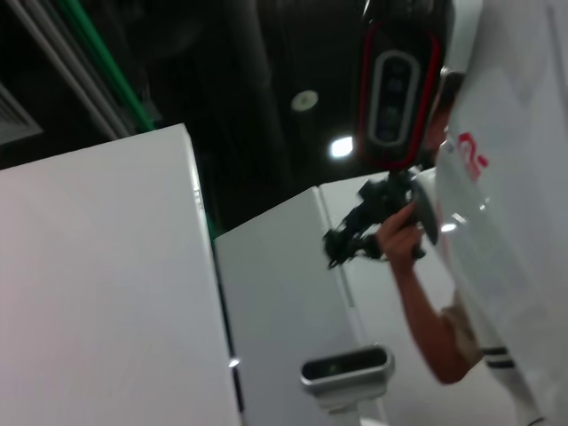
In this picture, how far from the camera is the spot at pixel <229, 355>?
0.851 m.
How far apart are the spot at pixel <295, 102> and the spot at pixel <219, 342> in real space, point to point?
2.669 m.
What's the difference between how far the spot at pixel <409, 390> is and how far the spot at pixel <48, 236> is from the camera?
0.278 m.
